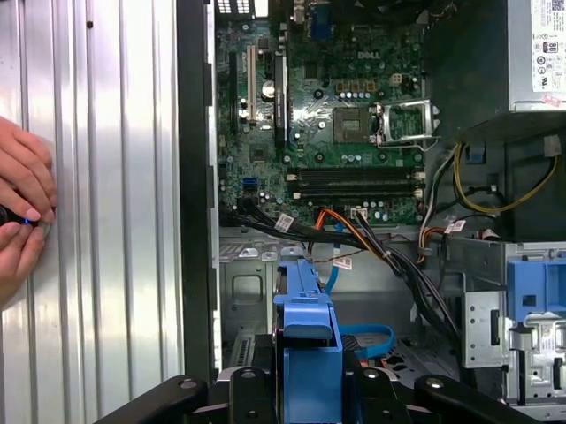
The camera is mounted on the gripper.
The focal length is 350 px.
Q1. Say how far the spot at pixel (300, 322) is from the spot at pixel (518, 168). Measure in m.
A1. 0.407 meters

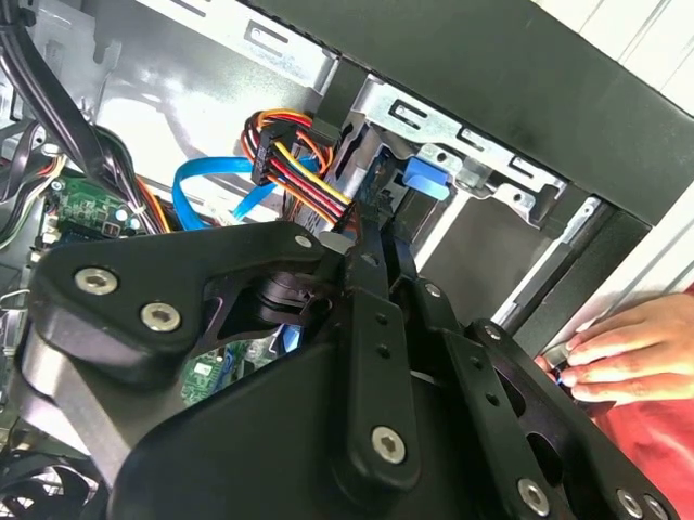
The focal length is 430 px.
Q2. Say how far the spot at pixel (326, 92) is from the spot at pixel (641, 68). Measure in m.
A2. 0.291 meters

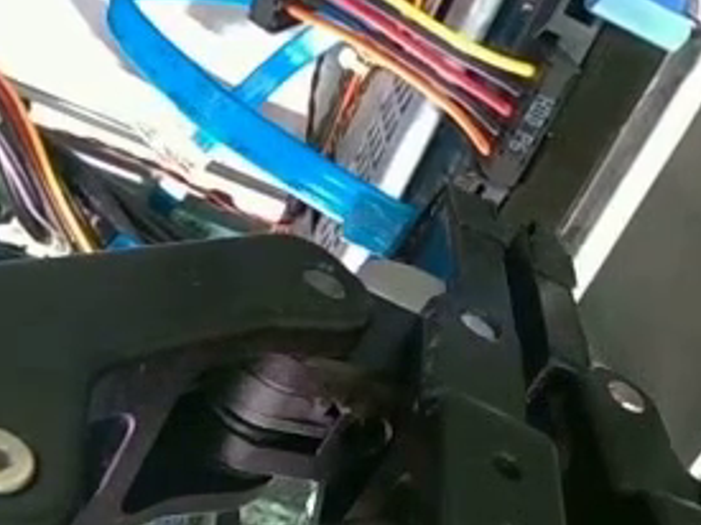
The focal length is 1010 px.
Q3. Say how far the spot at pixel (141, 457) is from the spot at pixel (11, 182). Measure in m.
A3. 0.184 meters

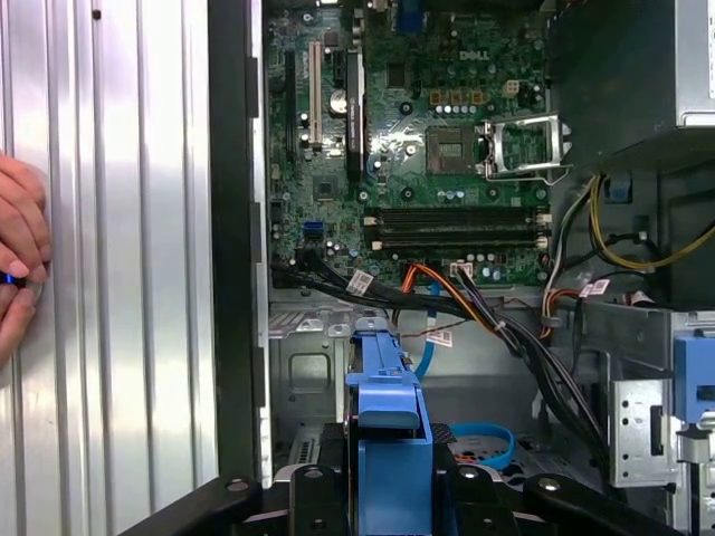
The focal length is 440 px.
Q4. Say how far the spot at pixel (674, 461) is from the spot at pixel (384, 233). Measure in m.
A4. 0.245 meters

